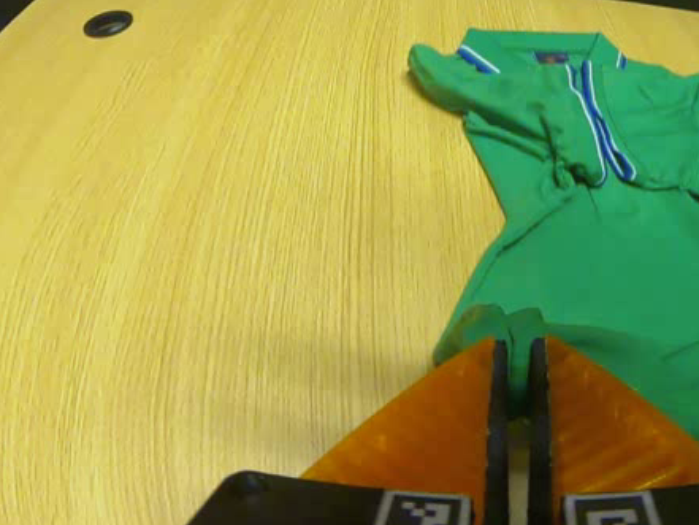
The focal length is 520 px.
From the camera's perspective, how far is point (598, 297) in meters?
0.214

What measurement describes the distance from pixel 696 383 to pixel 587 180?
0.444 ft

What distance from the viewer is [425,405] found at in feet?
0.377

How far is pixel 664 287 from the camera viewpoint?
0.688ft

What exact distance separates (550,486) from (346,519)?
3.8cm

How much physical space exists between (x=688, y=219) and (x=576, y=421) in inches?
7.55

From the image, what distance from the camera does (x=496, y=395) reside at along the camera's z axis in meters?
0.116

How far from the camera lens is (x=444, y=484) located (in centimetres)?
8.8

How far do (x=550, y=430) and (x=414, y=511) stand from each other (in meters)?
0.040

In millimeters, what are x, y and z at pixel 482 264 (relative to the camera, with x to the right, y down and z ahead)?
(63, 1, 239)

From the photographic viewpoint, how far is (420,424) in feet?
0.352

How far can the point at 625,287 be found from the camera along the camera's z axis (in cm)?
21.5

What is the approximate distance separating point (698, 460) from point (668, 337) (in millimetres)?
140

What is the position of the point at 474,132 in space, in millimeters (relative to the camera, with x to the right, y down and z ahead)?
(73, -87, 285)

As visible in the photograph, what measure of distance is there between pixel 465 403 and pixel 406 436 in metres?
0.019

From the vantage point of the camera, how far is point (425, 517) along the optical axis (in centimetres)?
7.3

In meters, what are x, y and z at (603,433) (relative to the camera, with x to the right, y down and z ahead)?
(0.048, 0.044, 0.092)

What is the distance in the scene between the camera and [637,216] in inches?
9.12
